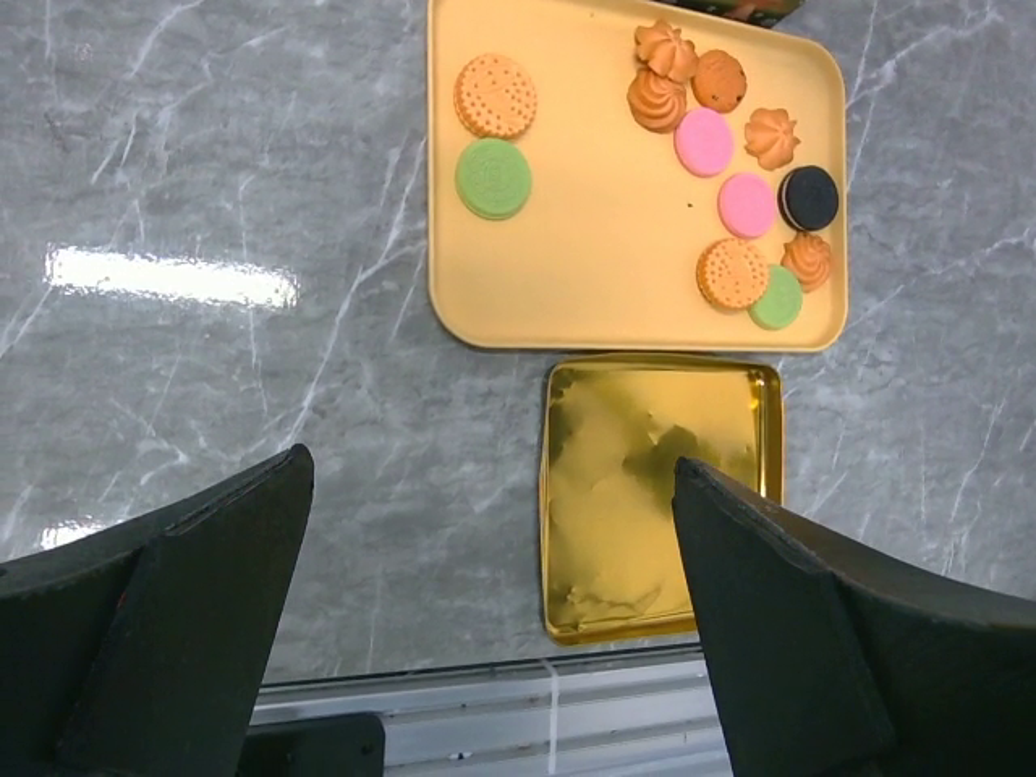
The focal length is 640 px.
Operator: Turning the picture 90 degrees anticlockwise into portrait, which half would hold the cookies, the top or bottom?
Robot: Top.
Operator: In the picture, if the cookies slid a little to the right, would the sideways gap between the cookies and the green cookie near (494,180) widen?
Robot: Yes.
